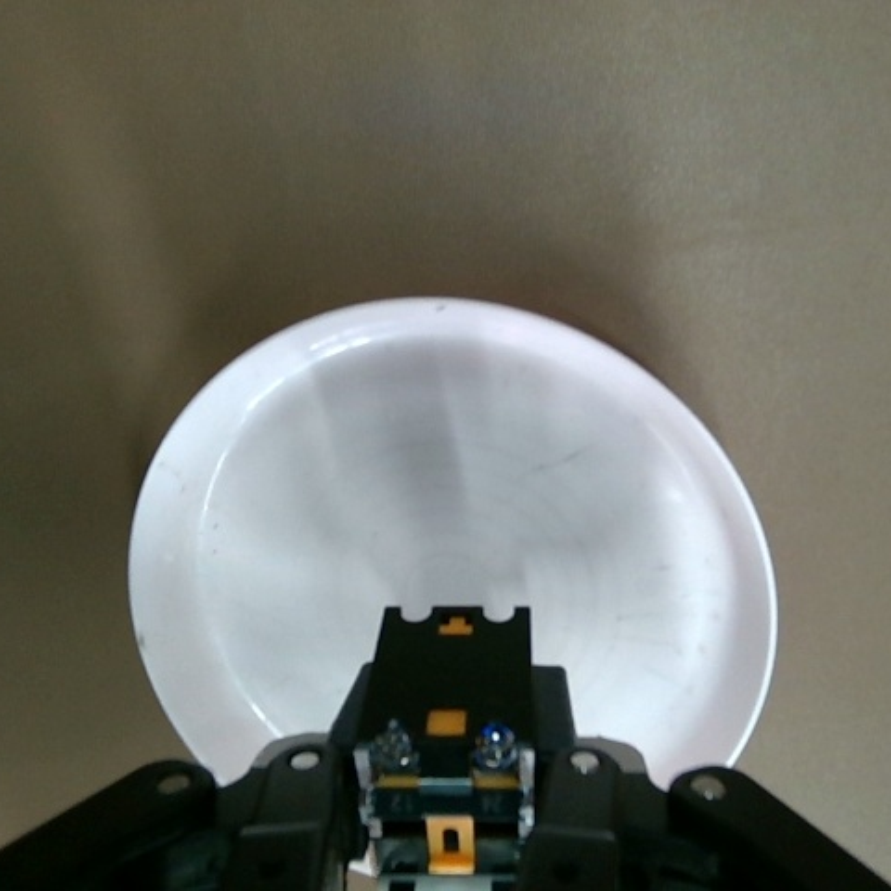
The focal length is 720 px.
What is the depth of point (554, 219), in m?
0.19
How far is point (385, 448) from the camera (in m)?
0.21
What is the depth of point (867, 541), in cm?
20.5
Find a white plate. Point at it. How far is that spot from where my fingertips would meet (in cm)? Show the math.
Where the fingertips would meet: pixel (467, 710), depth ≈ 16.4 cm
White plate: pixel (418, 453), depth ≈ 20.7 cm
Ahead = object depth - fingertip depth = 20.7 - 16.4 = 4.3 cm
Right of the fingertips ≈ -1.7 cm
Down from the fingertips ≈ -5.8 cm
Distance = √(ahead² + right² + down²) = √(4.3² + (-1.7)² + (-5.8)²) = 7.4 cm
